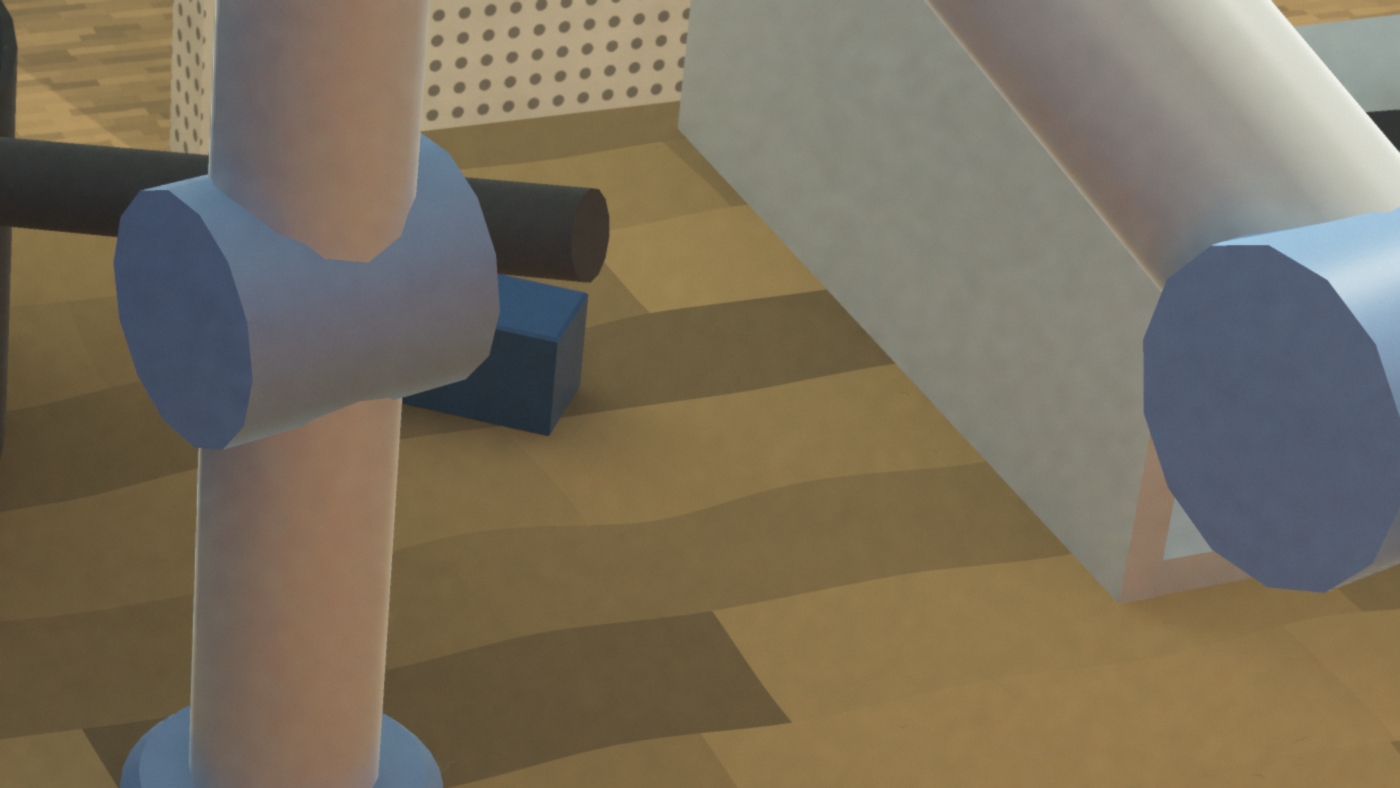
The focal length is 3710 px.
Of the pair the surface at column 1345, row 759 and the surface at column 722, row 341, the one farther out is the surface at column 722, row 341.
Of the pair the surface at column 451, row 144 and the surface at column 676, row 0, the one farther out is the surface at column 676, row 0.
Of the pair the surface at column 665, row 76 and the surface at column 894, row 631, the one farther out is the surface at column 665, row 76.
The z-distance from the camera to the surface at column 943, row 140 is 103.5 centimetres.
